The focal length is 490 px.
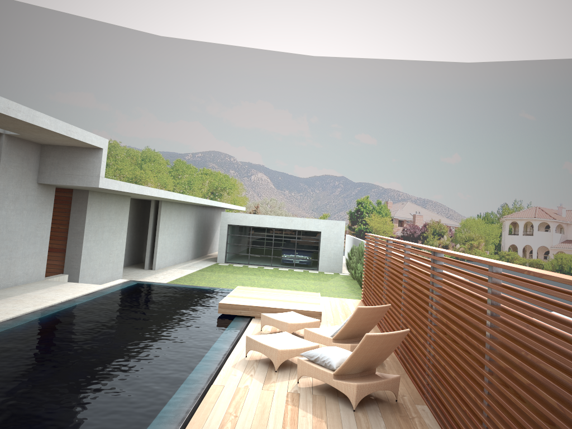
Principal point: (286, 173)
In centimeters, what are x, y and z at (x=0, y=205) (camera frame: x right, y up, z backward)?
(-596, -67, -1032)

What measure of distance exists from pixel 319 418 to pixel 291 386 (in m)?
0.90

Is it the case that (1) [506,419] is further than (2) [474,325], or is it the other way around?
(2) [474,325]

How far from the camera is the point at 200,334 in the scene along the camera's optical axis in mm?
7995

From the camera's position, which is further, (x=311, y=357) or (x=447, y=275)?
(x=311, y=357)

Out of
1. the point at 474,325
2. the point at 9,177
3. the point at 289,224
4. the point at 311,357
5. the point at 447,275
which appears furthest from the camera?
the point at 289,224

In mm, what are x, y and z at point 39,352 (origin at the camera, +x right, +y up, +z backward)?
(-3195, -2321, -6395)

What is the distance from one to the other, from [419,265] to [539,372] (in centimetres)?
342

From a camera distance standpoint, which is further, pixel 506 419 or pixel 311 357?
pixel 311 357

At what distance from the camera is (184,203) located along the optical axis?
23.5 meters

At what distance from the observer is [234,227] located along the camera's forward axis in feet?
89.1

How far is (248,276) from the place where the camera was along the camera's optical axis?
21486mm

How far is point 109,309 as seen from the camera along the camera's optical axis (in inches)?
369

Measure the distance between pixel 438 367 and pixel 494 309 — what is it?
174cm

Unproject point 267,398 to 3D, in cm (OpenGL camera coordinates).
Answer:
(-20, -245, -536)

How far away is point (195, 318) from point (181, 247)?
16.3 metres

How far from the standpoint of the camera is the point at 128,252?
71.4 feet

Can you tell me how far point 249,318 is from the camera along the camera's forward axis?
376 inches

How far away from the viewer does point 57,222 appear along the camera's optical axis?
47.7 feet

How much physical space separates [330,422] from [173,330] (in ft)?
13.0

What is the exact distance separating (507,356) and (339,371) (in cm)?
237

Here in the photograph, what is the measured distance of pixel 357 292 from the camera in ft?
62.5

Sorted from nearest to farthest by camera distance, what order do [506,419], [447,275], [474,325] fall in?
1. [506,419]
2. [474,325]
3. [447,275]
